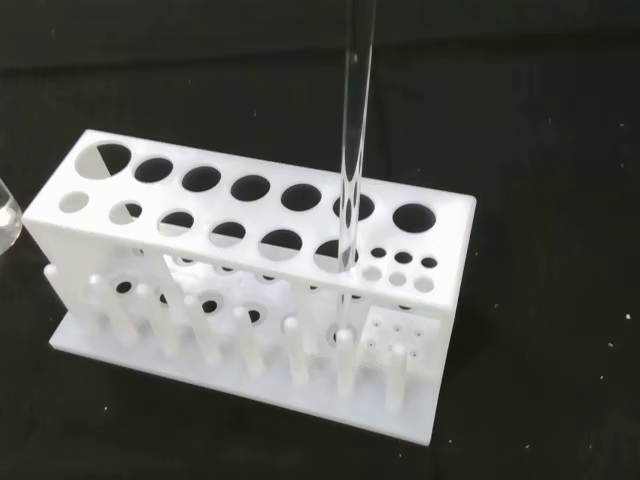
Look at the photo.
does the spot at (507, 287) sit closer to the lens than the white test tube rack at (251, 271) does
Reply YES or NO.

NO

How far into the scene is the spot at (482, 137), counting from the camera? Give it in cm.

It's 46.5 centimeters away.

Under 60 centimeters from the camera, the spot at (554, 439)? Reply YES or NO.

YES

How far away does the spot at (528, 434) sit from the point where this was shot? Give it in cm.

Looks like 32.7 centimeters.

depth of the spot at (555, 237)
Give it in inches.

I'd say 15.9 inches.

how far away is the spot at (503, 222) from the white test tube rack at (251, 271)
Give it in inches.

Best guess: 7.8 inches.

